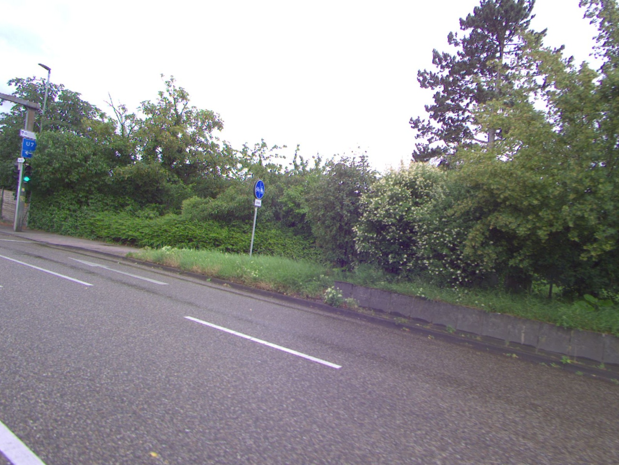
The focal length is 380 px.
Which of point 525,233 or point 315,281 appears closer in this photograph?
point 525,233

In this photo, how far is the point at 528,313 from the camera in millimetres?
7196

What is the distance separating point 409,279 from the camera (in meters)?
9.73

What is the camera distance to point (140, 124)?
2127cm

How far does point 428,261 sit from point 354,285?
1.81 metres

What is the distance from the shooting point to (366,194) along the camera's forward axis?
9.62 meters

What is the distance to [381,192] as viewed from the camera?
984 cm

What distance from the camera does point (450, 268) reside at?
8258 mm

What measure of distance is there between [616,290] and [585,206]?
2.32 meters

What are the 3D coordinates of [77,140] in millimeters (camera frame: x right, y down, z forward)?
(-11754, -4474, 20243)

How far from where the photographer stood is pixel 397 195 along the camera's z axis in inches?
362

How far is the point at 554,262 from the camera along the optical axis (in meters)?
7.38

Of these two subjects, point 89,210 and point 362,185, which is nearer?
point 362,185

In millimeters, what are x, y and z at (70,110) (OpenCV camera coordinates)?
(-13677, -6715, 23012)

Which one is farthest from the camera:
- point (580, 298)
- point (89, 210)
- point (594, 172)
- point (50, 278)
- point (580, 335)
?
point (89, 210)

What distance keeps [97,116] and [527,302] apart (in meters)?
22.5

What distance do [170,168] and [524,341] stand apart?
2037cm

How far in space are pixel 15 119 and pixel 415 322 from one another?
23.7m

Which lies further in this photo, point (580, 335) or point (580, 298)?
point (580, 298)

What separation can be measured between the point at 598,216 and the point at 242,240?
47.8ft

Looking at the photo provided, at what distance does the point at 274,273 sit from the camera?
10453 millimetres

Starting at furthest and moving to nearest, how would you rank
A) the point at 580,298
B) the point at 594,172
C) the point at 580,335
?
the point at 580,298 > the point at 580,335 > the point at 594,172

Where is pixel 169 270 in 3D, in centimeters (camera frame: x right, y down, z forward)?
(-437, 114, 1221)
